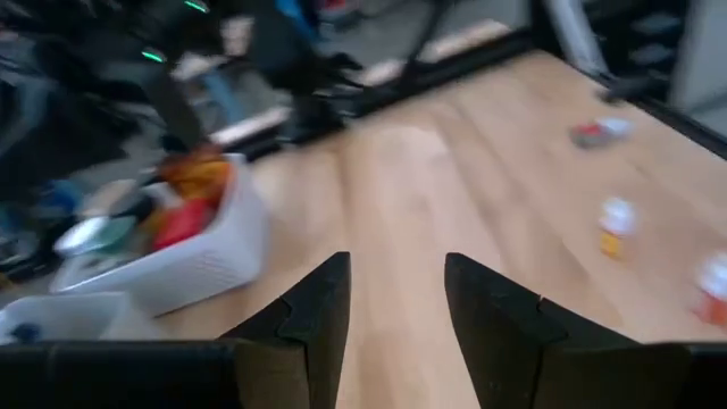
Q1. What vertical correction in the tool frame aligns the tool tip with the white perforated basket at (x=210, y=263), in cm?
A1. It's 12.0 centimeters down.

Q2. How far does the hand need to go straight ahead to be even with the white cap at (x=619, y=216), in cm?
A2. 14.5 centimeters in the pointing direction.

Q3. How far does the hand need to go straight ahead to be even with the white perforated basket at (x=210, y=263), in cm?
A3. 22.5 centimeters in the pointing direction.

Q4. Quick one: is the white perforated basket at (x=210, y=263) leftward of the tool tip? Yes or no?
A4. yes

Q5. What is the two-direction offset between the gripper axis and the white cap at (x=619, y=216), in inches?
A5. Go 6.6 inches to the right and 1.5 inches down.

